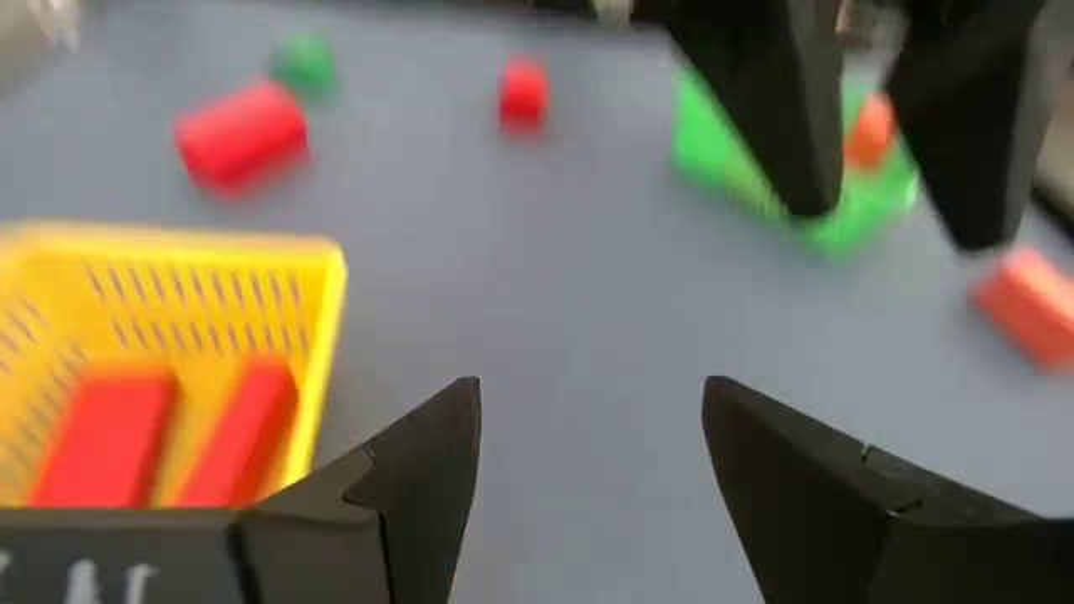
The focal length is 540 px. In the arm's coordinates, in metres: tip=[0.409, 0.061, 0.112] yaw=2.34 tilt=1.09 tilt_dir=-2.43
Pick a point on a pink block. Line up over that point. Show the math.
Pink block: at (870, 124)
Where the gripper would land: (537, 564)
Offset right in the picture ~ 0.205 m
Offset up in the picture ~ 0.250 m
Picture right, in the arm's axes = (cos(yaw), sin(yaw)) = (cos(2.34), sin(2.34)) = (-0.696, 0.718)
Picture up, in the arm's axes = (-sin(yaw), cos(yaw)) = (-0.718, -0.696)
Move = offset right * picture right + offset up * picture up = 0.205 * (-0.696, 0.718) + 0.250 * (-0.718, -0.696) = (-0.322, -0.027) m
Target = tip + move = (0.409, 0.061) + (-0.322, -0.027) = (0.087, 0.034) m
Length of the move = sqrt((-0.322)**2 + (-0.027)**2) = 0.323 m
Lined up to begin with (within 0.02 m)? 0.323 >= 0.02, so no
